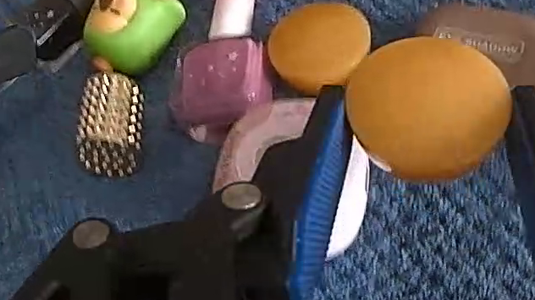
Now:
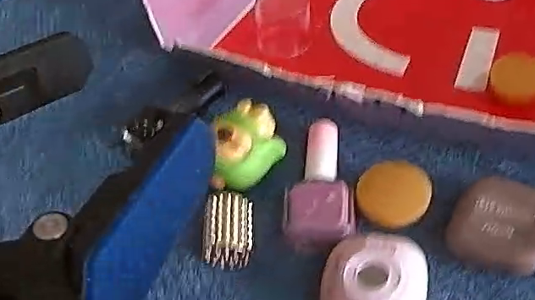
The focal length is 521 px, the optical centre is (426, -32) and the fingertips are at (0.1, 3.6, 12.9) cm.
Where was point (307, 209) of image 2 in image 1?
[201, 77]
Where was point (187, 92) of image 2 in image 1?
out of view
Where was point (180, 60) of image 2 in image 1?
out of view
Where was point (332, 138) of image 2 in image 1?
out of view
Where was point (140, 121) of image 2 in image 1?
[32, 14]
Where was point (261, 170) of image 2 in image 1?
[155, 43]
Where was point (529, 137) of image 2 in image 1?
out of view
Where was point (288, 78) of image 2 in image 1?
out of view
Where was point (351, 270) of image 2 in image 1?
[249, 147]
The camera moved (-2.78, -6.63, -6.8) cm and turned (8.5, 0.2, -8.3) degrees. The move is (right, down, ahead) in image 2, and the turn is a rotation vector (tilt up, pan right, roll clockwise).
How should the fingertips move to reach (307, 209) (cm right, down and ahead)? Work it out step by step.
Match in image 1: (201, 77)
Lens distortion: large, but it has little effect on this depth
With the camera's turn undone = (201, 77) rotated by (-8.5, -0.2, 8.3) degrees = (170, 125)
Shift in x = 170 − 307 = -137 px
Pixels from centre = 170 − 426 = -256 px
Depth = (focal length × move right − pixels from centre × move ahead) ÷ shift = (521 × (-2.78) − (-256) × (-6.8)) ÷ (-137) = (-1448.38 − 1740.8) ÷ (-137) = -3189.18 ÷ (-137) = 23.3 cm
Right of the camera ≈ -5.9 cm
Down from the camera ≈ 11.9 cm
Offset = (right, down, depth) − fingertips = (-5.9, 11.9, 23.3) − (0.1, 3.6, 12.9) = (-6.0, 8.3, 10.4) cm
Between the fingers? no
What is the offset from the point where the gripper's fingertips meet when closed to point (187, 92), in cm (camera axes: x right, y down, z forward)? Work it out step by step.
Match in image 1: out of view, so can't triangulate
Depth by eye ≈ 29.5 cm
Right of the camera ≈ -15.0 cm
Down from the camera ≈ 7.7 cm
Offset = (right, down, depth) − fingertips = (-15.0, 7.7, 29.5) − (0.1, 3.6, 12.9) = (-15.1, 4.1, 16.6) cm
Between the fingers? no
